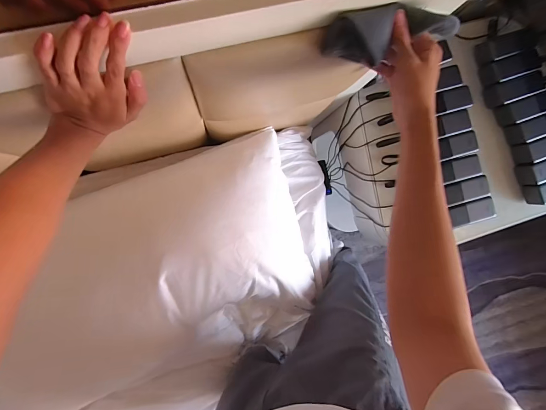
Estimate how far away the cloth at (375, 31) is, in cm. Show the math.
Edges: (319, 47), (460, 22)
Real span ≈ 16.9 cm
Span in the image = √((460 − 319)² + (47 − 22)²) = 143 px
Focal length ≈ 320 px
Depth = focal length × real span / span in the image = 320 × 16.9 / 143 = 37.8 cm
